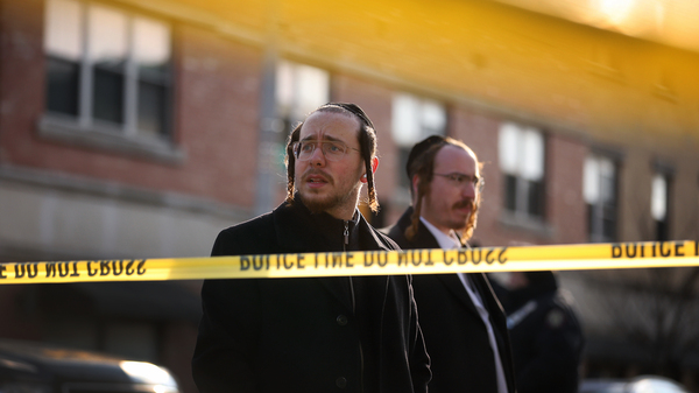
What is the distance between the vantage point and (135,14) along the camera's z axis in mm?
14562

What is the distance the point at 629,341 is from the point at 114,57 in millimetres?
14469

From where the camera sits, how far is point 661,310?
20.4 meters

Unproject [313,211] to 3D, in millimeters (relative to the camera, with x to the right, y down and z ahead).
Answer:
(-117, 50, 2984)

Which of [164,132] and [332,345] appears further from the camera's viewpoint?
[164,132]

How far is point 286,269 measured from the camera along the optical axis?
9.39 ft

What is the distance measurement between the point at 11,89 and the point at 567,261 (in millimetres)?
11750

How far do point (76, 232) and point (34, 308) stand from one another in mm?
1290

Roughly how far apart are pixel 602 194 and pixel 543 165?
2657mm

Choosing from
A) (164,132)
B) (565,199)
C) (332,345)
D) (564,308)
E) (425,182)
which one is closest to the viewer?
(332,345)

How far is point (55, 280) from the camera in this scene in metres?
3.40

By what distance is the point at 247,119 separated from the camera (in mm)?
16031

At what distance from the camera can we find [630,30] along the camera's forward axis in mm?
10992

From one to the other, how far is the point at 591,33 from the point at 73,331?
8.49m

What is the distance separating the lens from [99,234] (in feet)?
46.1

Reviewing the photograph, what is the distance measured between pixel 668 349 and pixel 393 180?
282 inches

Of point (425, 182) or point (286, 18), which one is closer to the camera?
point (425, 182)

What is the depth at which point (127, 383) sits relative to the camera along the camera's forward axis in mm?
7316

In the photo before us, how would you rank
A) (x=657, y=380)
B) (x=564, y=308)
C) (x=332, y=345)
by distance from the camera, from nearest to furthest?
(x=332, y=345), (x=564, y=308), (x=657, y=380)

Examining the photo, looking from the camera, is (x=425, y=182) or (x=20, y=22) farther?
(x=20, y=22)

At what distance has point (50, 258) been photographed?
1348cm

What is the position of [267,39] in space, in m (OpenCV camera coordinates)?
(-1.12, -2.14, 12.41)

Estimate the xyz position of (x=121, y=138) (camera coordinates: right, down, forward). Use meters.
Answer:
(-3.55, -0.91, 14.17)
